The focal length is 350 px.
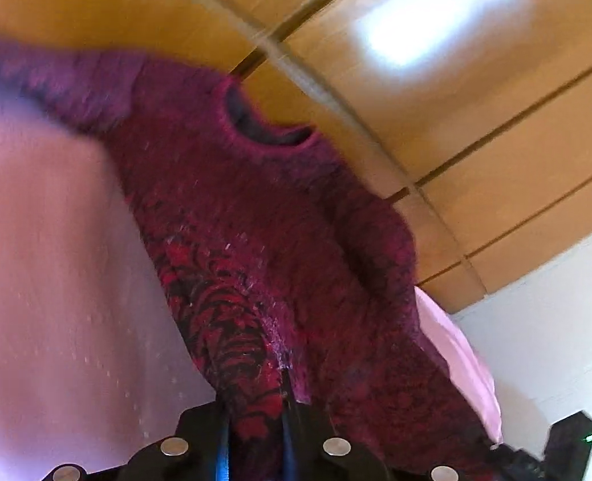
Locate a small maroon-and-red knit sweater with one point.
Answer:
(256, 233)

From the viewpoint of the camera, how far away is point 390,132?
573 mm

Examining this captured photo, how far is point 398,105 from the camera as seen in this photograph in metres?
0.533

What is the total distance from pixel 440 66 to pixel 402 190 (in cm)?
27.9

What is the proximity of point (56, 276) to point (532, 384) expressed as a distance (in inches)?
54.63

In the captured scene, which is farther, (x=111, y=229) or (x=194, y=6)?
(x=194, y=6)

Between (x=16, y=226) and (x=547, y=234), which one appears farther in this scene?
(x=547, y=234)

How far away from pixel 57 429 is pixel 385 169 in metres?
0.630

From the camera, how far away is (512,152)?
62.7 centimetres

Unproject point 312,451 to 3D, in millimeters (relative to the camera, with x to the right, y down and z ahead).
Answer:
(5, 51, 74)

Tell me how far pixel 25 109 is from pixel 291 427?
311 millimetres

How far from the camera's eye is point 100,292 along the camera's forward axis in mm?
189

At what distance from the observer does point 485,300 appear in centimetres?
115.4

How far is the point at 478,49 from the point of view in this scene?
0.455 meters

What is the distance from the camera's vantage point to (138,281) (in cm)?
21.4

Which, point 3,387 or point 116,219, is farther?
point 116,219

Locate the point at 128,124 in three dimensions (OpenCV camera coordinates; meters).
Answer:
(-0.138, -0.104, 0.264)

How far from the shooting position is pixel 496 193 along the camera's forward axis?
0.722m
